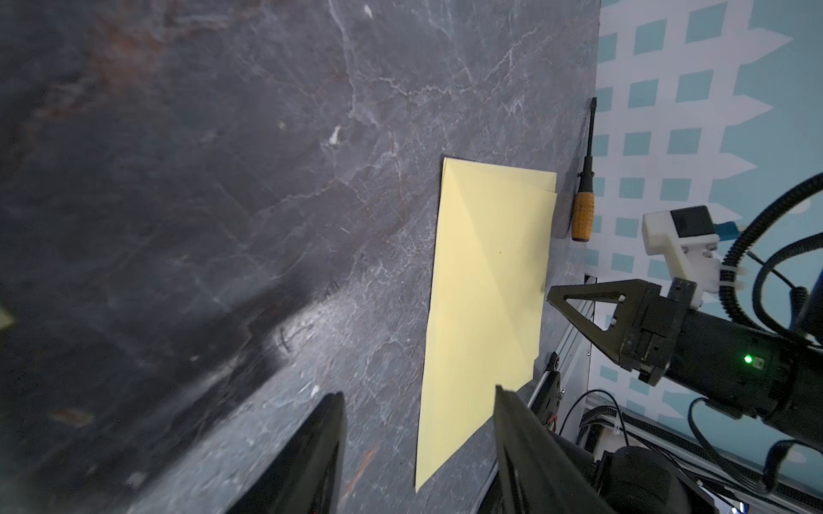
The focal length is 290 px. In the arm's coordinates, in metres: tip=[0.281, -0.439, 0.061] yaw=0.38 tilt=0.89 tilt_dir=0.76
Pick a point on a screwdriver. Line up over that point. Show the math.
Screwdriver: pixel (584, 198)
Going straight down, the gripper lands at: (339, 362)
Gap right in the picture ≈ 0.328 m
Gap up in the picture ≈ 0.061 m
Picture right, in the arm's axes = (cos(yaw), sin(yaw)) = (cos(0.38), sin(0.38)) = (0.929, 0.371)
Picture up, in the arm's axes = (-sin(yaw), cos(yaw)) = (-0.371, 0.929)
Move = gap right * picture right + gap up * picture up = 0.328 * (0.929, 0.371) + 0.061 * (-0.371, 0.929) = (0.282, 0.178) m
New position = tip + move = (0.281, -0.439) + (0.282, 0.178) = (0.563, -0.261) m
Distance to move = sqrt(0.282^2 + 0.178^2) = 0.333 m
Already lined up (within 0.02 m)? 0.333 >= 0.02, so no
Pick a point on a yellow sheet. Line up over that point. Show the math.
Yellow sheet: pixel (495, 200)
Going straight down, the gripper lands at: (339, 362)
Gap right in the picture ≈ 0.130 m
Gap up in the picture ≈ 0.062 m
Picture right, in the arm's axes = (cos(yaw), sin(yaw)) = (cos(0.38), sin(0.38)) = (0.929, 0.371)
Picture up, in the arm's axes = (-sin(yaw), cos(yaw)) = (-0.371, 0.929)
Move = gap right * picture right + gap up * picture up = 0.130 * (0.929, 0.371) + 0.062 * (-0.371, 0.929) = (0.098, 0.106) m
New position = tip + move = (0.281, -0.439) + (0.098, 0.106) = (0.379, -0.333) m
Distance to move = sqrt(0.098^2 + 0.106^2) = 0.144 m
Already lined up (within 0.02 m)? 0.144 >= 0.02, so no
